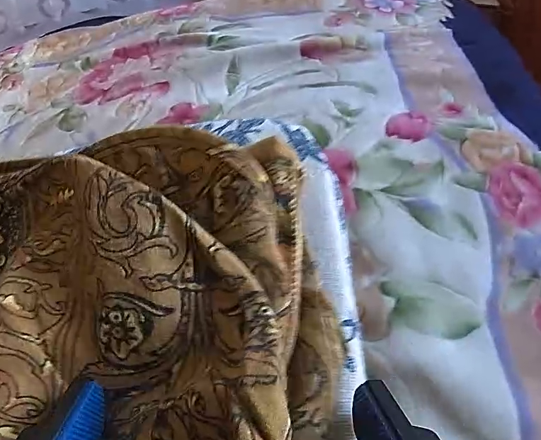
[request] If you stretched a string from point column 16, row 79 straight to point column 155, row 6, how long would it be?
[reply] 88.4 cm
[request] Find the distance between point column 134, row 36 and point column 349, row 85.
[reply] 59.5 cm
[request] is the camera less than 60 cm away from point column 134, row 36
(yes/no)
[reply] no
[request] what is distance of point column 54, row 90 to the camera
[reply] 90.3 cm
